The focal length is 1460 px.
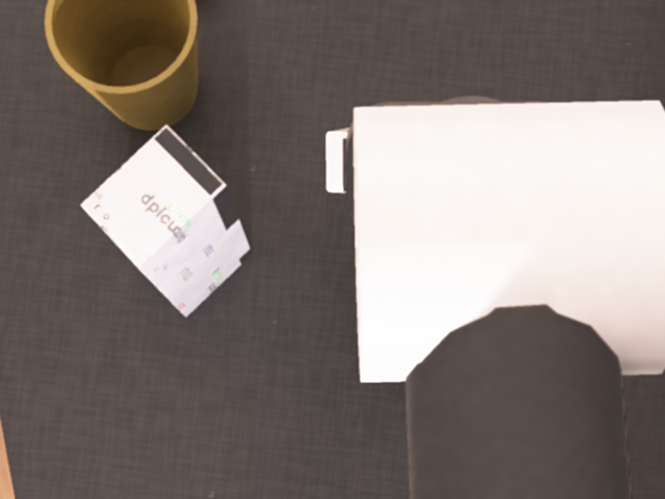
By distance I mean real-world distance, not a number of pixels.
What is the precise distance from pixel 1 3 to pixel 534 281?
17.41 inches

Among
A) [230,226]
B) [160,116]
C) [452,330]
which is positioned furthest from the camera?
[160,116]

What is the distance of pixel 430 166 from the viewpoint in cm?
42.7

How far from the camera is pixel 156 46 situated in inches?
30.08

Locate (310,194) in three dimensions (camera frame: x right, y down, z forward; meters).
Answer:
(-0.012, -0.028, 0.755)

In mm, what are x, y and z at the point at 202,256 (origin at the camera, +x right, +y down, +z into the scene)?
(-58, 3, 653)

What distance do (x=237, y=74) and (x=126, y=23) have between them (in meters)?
0.07

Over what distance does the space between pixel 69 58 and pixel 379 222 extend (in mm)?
297

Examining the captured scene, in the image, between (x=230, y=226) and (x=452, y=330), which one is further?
(x=230, y=226)

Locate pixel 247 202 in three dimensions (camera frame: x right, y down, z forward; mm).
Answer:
(-44, -24, 754)

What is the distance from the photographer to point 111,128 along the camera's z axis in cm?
76.1

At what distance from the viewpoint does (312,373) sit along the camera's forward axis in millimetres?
740

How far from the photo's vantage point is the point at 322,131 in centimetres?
76.0

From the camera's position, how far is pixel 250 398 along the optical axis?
738 mm

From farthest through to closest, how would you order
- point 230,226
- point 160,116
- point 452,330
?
point 160,116 > point 230,226 > point 452,330

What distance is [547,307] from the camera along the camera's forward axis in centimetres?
42.5

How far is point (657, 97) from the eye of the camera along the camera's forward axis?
762 mm

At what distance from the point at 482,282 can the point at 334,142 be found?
0.22 metres

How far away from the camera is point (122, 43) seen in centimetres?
75.0

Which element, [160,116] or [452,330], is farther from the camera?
[160,116]

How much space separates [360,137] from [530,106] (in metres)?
0.06

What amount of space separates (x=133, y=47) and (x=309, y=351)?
7.22 inches
